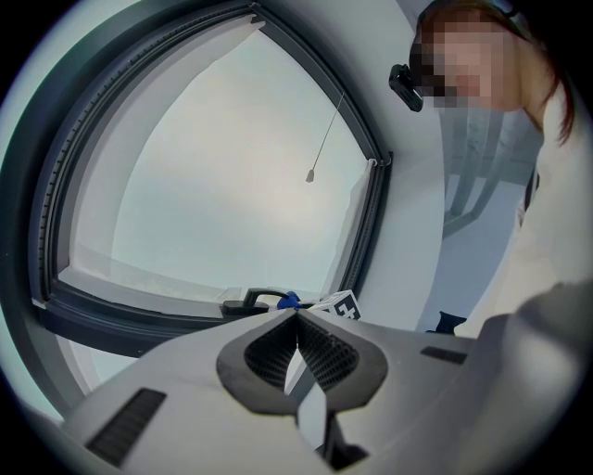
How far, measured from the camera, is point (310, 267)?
1.536 ft

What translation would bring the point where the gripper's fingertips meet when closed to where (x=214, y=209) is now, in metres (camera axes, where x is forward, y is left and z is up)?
(0.139, 0.168, 0.111)

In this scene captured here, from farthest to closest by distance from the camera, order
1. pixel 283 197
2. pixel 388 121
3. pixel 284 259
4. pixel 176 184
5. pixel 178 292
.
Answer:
pixel 388 121, pixel 284 259, pixel 283 197, pixel 178 292, pixel 176 184

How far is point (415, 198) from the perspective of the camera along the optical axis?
0.489m

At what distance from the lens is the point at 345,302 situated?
0.781 feet

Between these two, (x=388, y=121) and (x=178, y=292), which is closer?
(x=178, y=292)

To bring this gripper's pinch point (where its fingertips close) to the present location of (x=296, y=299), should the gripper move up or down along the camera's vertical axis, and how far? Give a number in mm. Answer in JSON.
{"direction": "down", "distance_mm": 122}

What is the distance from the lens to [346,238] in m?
0.582

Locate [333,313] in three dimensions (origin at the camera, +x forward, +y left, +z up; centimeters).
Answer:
(22.0, -6.3, -12.8)

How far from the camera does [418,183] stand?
1.610 ft

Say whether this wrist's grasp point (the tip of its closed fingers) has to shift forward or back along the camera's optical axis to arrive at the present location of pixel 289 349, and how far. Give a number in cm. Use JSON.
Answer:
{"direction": "back", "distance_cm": 2.0}

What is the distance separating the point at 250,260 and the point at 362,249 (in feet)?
1.476

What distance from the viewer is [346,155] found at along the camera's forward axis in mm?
498

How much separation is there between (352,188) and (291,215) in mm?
351

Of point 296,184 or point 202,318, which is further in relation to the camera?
point 296,184

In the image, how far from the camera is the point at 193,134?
19.0 centimetres

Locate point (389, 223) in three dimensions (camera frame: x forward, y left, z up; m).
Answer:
(0.546, -0.409, 0.068)

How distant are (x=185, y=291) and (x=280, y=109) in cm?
48.6

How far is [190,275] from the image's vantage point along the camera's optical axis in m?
0.236

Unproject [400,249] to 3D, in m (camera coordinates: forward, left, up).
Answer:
(0.487, -0.421, -0.042)

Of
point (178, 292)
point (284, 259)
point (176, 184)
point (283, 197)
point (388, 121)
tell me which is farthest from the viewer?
point (388, 121)

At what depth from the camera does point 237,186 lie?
270mm

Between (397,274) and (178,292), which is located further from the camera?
(397,274)

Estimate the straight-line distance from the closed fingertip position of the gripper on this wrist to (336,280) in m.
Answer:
0.503

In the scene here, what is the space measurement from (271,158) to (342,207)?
1.122ft

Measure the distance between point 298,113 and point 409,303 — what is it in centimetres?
72.9

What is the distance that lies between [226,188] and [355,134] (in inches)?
22.77
